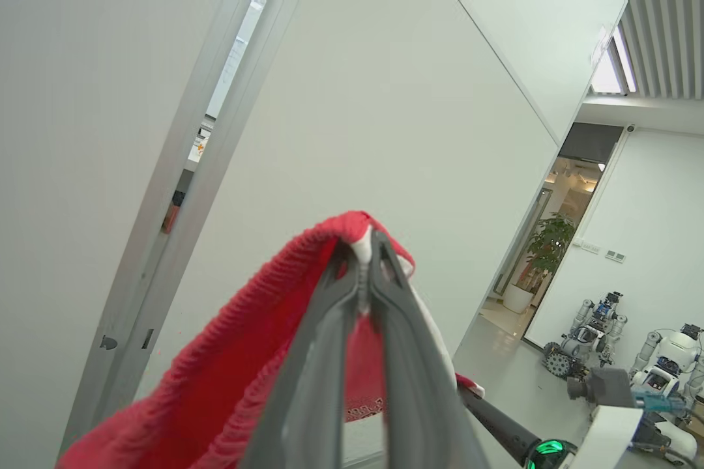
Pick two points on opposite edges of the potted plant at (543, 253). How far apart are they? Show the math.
Physical span ~ 140.9 cm
Edges: (517, 312), (562, 214)
Span in the image = sqrt((562 - 517)**2 + (312 - 214)**2) = 108 px
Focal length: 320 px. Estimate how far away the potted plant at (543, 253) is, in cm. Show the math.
Depth = focal length * physical span / span in the image = 320 * 140.9 / 108 = 417.5 cm
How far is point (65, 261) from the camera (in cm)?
37.2
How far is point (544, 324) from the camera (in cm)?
369.6
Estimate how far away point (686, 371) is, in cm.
224.3
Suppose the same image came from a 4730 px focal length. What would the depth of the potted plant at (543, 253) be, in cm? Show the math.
Depth = focal length * physical span / span in the image = 4730 * 140.9 / 108 = 6170.9 cm
